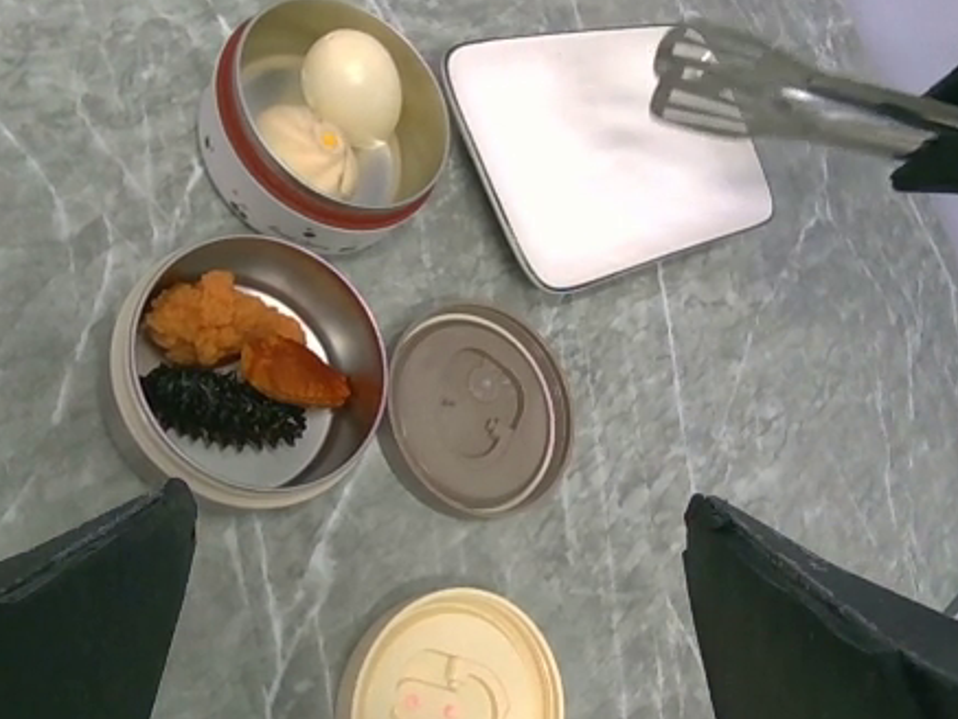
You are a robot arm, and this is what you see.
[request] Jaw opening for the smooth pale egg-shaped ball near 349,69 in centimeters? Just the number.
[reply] 5.4
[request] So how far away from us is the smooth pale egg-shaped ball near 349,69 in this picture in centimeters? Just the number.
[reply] 41.3
